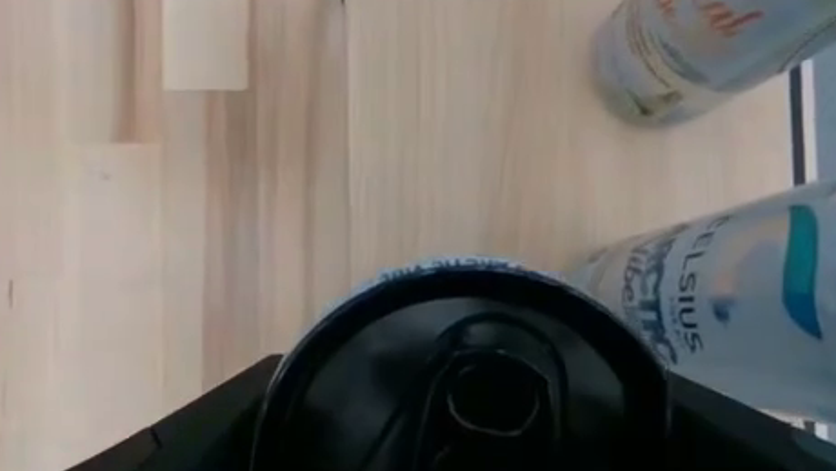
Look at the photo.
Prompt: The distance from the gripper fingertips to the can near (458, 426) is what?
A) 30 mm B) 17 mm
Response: A) 30 mm

